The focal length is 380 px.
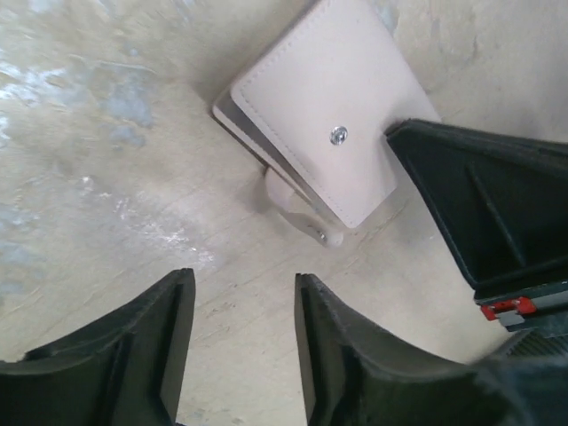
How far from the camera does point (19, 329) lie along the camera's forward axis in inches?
7.34

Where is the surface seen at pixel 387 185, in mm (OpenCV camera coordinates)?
(55, -15, 210)

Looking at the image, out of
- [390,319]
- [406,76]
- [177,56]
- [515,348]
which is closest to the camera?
[177,56]

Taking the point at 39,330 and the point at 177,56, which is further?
the point at 39,330

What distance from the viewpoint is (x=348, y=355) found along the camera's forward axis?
71 mm

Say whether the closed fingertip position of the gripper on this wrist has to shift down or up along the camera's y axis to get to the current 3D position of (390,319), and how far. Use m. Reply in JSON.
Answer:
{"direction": "down", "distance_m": 0.057}

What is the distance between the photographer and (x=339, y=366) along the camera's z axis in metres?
0.072

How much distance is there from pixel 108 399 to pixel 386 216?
0.204 m

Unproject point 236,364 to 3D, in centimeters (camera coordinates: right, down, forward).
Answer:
(-3.3, 10.3, 25.7)

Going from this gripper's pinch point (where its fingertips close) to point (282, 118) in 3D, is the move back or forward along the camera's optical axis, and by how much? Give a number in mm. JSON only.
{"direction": "forward", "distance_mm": 21}

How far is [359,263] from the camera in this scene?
0.254 meters

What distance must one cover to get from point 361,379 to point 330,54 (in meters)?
0.141

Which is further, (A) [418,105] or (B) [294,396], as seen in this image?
(B) [294,396]

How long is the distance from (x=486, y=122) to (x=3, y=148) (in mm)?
254

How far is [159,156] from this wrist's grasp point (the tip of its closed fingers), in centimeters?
7.0

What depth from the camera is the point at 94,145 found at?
159 millimetres

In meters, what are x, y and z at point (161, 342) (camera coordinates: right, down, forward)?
(-0.032, 0.034, 0.099)

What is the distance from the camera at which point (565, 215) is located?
0.154 m

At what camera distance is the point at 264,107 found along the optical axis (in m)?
0.163

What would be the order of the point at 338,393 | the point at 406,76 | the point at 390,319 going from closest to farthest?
1. the point at 338,393
2. the point at 406,76
3. the point at 390,319

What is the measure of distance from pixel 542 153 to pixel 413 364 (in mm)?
136

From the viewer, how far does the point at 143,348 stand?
0.275 feet

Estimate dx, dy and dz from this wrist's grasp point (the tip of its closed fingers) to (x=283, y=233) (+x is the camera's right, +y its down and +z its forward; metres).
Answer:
(0.015, -0.013, 0.072)

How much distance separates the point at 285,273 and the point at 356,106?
0.108 metres

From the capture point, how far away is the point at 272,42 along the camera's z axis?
16.3 cm

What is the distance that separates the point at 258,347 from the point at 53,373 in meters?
0.220

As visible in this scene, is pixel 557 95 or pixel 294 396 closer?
pixel 557 95
